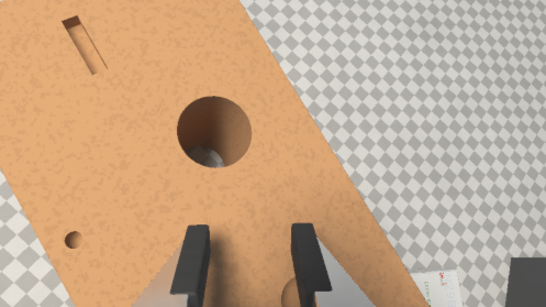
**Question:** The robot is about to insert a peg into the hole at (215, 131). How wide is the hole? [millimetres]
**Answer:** 29

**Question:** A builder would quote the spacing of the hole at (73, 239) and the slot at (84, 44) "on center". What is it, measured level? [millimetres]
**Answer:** 72

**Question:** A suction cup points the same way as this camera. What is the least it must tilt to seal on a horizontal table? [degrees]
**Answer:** 21

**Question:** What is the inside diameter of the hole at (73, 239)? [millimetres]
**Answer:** 6

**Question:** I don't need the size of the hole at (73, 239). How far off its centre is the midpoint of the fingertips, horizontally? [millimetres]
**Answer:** 56

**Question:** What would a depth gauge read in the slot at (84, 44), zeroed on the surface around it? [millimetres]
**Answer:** 6

